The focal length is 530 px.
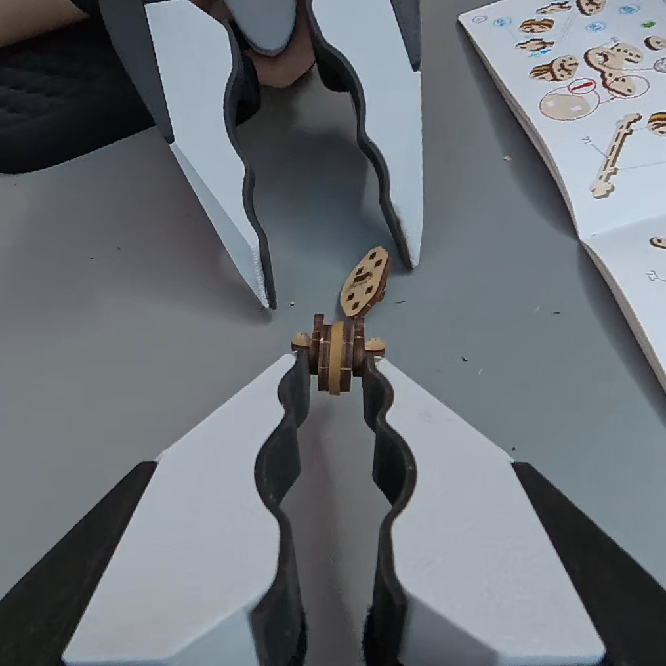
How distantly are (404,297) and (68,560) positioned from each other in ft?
0.508

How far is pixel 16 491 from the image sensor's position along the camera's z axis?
0.199 m

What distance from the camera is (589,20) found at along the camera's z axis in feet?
0.839

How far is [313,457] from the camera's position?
0.589 feet

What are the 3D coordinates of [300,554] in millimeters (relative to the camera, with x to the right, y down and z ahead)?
(-11, 72, 163)

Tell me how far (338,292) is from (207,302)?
0.185 ft

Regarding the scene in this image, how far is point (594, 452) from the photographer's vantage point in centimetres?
15.9

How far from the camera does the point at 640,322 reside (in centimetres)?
17.1

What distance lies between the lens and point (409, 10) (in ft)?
0.609

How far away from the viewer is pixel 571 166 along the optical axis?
206 millimetres

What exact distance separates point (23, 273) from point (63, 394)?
0.257 feet

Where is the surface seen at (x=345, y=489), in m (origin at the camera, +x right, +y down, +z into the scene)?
(0.004, 0.053, 0.171)

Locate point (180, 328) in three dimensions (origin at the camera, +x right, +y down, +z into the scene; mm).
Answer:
(-63, 0, 223)

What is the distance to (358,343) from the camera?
14.6 cm

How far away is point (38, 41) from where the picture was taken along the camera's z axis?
1.109 feet
